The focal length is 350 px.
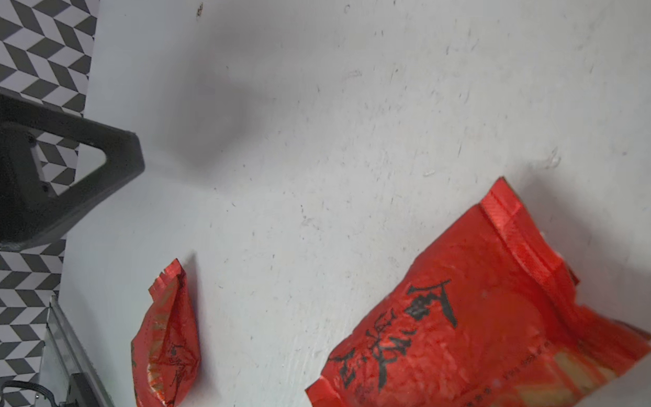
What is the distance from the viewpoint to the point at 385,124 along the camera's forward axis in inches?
5.68

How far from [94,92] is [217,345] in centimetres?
41.1

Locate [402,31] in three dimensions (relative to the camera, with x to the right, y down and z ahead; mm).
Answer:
(32, -62, 147)

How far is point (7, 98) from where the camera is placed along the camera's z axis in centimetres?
17.4

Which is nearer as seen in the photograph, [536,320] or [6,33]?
[536,320]

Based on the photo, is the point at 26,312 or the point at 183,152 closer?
the point at 183,152

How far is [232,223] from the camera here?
214 mm

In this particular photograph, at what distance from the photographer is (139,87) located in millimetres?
360

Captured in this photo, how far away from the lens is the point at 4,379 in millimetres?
557

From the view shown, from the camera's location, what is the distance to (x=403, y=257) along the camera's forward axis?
12.7cm

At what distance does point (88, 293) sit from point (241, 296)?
0.292 m

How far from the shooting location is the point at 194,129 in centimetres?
26.5

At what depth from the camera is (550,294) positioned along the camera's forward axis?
8.0cm

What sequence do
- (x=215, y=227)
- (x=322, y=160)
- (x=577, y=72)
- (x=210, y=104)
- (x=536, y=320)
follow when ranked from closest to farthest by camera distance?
(x=536, y=320)
(x=577, y=72)
(x=322, y=160)
(x=215, y=227)
(x=210, y=104)

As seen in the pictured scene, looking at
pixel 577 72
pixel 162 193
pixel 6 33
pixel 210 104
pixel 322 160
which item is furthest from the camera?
pixel 6 33

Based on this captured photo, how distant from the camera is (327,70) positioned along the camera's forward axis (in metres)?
0.175

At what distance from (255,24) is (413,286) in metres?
0.187

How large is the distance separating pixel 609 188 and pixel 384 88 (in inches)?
3.48

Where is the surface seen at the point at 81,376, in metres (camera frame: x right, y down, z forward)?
(-0.248, 0.168, 0.373)

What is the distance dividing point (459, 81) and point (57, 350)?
0.587m

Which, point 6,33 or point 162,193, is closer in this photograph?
point 162,193

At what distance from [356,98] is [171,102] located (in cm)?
19.4

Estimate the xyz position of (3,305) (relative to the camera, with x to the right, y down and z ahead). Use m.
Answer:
(-0.450, 0.140, 0.545)
